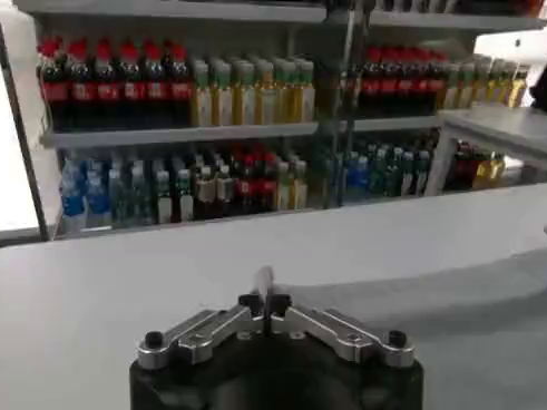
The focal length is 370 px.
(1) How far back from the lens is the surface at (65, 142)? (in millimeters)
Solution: 1027 millimeters
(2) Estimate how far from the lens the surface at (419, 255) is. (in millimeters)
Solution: 450 millimeters
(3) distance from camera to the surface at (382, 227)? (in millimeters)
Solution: 503 millimeters
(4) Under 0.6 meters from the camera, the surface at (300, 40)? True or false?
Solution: False
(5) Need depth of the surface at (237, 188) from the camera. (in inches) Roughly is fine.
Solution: 52 inches
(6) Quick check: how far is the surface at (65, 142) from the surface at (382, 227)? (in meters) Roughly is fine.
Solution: 0.94 meters
